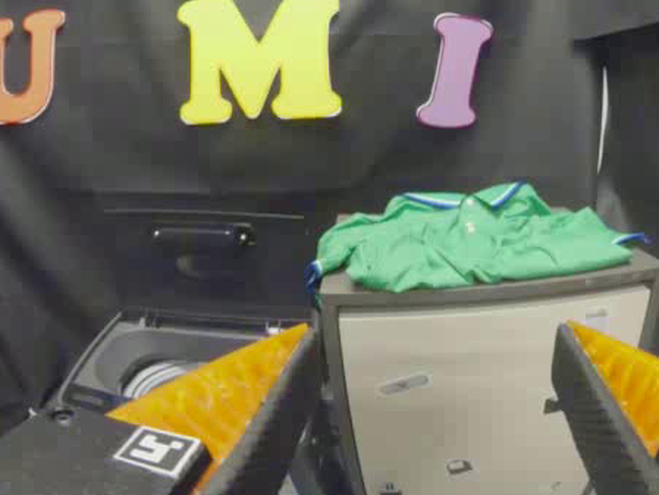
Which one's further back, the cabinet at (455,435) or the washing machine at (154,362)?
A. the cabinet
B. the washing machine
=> B
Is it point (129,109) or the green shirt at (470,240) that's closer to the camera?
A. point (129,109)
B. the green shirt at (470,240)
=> B
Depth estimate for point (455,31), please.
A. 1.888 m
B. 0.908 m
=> B
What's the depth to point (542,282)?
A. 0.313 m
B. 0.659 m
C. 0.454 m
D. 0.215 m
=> C
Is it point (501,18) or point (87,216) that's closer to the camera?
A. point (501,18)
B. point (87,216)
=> A
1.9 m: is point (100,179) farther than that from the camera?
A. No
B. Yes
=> A
